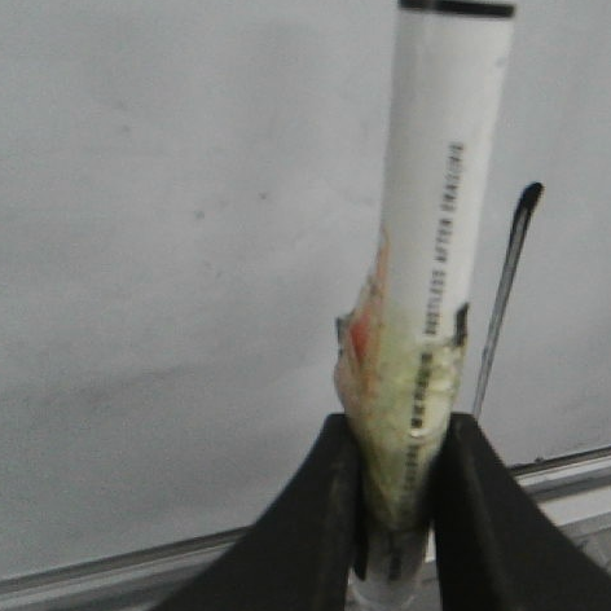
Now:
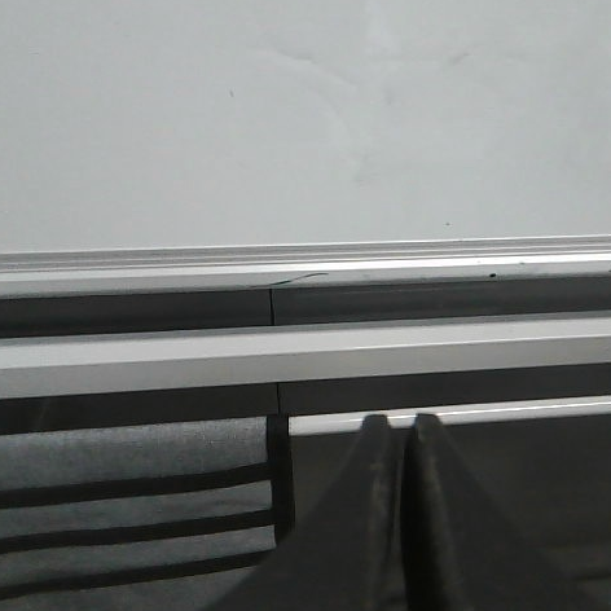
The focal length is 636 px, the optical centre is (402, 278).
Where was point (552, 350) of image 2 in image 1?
out of view
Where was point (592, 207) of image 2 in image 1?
out of view
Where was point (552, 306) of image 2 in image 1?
out of view
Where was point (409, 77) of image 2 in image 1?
out of view
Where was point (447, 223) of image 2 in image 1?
out of view
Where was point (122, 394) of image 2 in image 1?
out of view
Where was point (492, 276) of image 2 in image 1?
out of view
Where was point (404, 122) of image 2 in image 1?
out of view
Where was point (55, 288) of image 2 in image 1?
out of view
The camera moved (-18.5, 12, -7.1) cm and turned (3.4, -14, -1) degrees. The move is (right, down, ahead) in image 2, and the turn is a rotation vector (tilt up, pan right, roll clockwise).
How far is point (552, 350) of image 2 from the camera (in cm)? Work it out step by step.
Match in image 1: out of view, so can't triangulate
Depth by eye ~ 31.8 cm
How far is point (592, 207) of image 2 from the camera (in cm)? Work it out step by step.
Match in image 1: out of view, so can't triangulate
Depth by eye ~ 27.6 cm
